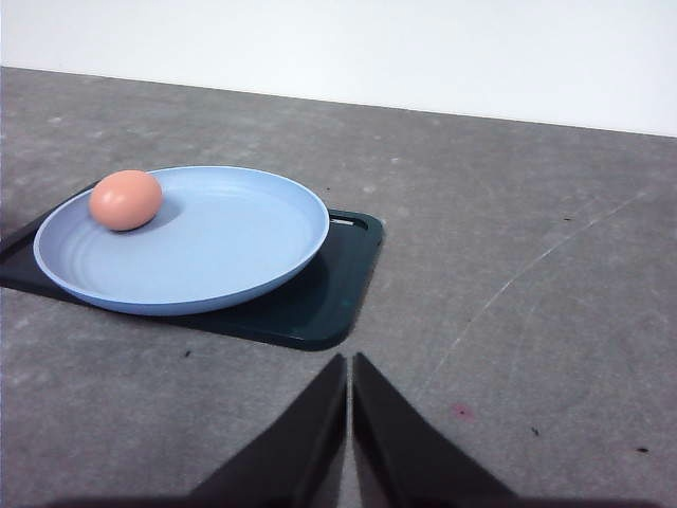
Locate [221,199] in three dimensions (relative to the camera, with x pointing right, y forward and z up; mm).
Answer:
(-111, 422, 47)

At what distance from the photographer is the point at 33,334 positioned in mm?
289

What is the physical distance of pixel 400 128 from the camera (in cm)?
64.0

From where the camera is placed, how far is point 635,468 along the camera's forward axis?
0.234 metres

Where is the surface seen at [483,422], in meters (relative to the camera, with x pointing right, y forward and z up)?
(0.072, 0.253, -0.089)

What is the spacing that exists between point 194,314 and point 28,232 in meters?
0.172

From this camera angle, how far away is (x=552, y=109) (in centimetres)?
67.5

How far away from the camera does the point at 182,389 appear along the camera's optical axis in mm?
261

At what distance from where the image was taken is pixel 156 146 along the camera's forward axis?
545 mm

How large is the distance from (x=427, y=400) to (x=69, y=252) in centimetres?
26.1

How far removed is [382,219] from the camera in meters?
0.429

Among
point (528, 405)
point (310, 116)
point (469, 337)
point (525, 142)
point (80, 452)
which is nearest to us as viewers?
point (80, 452)

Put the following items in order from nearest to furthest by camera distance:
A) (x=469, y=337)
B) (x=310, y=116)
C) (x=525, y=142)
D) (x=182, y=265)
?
(x=469, y=337) < (x=182, y=265) < (x=525, y=142) < (x=310, y=116)

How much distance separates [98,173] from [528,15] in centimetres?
55.2

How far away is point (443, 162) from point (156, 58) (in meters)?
0.498

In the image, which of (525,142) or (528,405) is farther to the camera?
(525,142)

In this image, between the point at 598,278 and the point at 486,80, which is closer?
the point at 598,278

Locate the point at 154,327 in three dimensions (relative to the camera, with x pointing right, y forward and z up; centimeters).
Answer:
(-12.0, 30.0, -4.7)

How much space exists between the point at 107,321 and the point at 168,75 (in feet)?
1.893

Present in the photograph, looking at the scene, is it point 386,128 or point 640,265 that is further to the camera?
point 386,128

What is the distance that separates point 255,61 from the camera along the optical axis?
0.724 metres

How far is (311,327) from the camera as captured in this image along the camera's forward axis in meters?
0.297

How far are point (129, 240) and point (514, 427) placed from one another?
29.2cm
